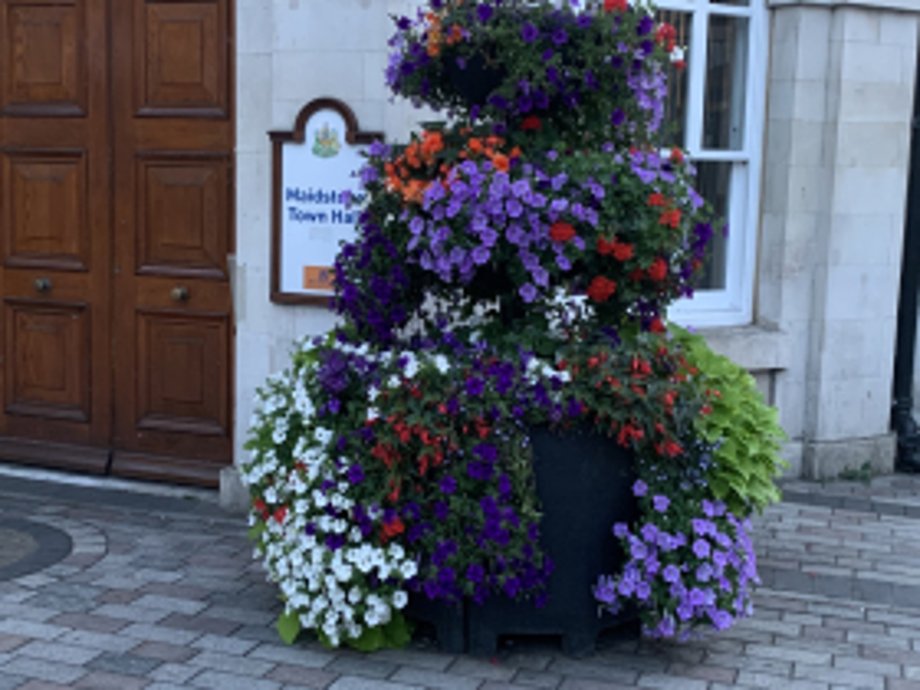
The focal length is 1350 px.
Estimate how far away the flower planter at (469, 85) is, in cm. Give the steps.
Edges: (442, 75), (505, 75)
Physical span: about 22.4 cm
Span in the image = 505 - 442 = 63 px
Depth = focal length * physical span / span in the image = 1350 * 22.4 / 63 = 480.0 cm
